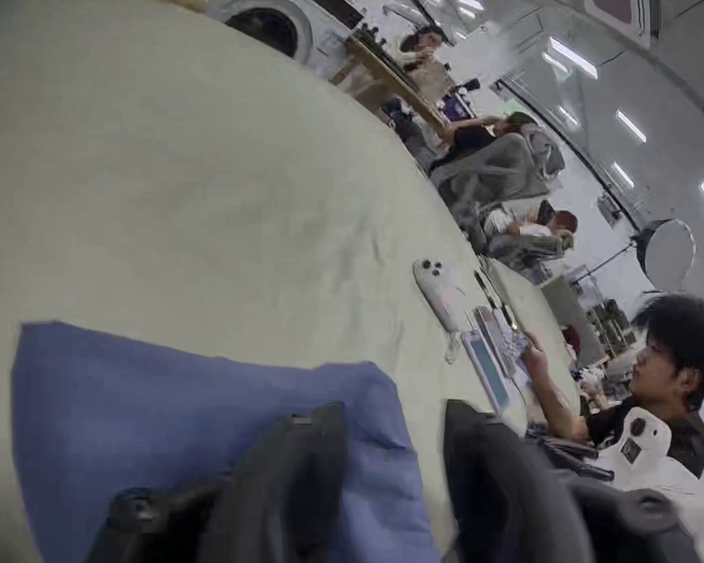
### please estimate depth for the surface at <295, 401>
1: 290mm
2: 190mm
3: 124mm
2: 190mm

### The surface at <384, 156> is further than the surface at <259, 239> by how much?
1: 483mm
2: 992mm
1: 483mm

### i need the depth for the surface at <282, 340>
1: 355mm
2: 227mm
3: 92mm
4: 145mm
2: 227mm

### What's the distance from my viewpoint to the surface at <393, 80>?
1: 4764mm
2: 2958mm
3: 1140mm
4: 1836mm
3: 1140mm

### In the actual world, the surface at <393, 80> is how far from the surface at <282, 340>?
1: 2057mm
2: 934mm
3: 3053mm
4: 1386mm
4: 1386mm

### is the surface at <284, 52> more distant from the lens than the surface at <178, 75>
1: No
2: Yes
2: Yes

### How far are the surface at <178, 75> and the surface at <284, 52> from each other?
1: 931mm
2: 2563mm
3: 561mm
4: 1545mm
1: 931mm

